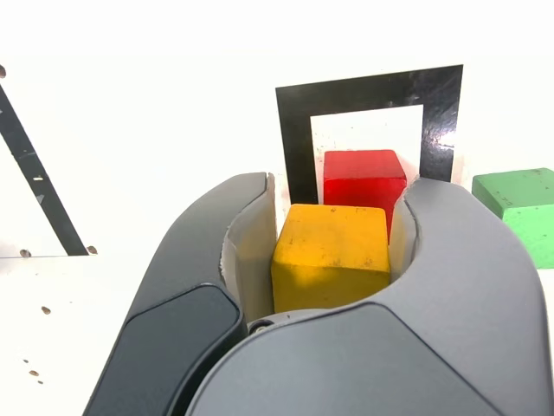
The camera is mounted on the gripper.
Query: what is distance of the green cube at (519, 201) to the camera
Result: 0.166 metres
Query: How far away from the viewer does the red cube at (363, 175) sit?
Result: 0.167 metres
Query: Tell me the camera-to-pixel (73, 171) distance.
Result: 0.233 metres
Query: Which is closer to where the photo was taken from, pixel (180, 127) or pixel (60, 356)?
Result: pixel (180, 127)
